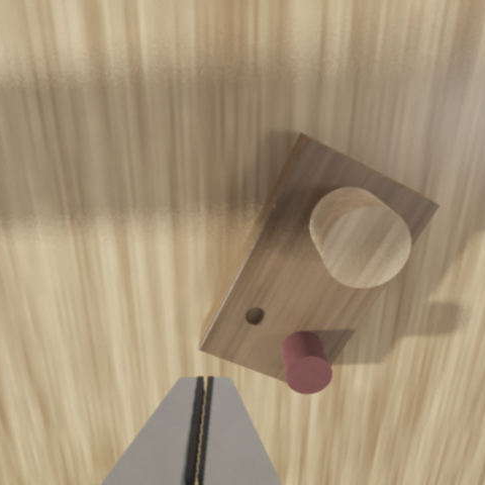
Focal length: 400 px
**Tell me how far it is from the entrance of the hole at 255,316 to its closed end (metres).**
0.004 m

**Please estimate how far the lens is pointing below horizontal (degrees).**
68°

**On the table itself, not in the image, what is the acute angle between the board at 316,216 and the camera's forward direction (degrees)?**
28°

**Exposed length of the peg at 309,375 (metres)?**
0.017 m

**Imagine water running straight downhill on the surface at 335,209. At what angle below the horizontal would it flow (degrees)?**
90°

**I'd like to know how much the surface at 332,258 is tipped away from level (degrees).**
0°

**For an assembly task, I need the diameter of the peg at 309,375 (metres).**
0.018 m

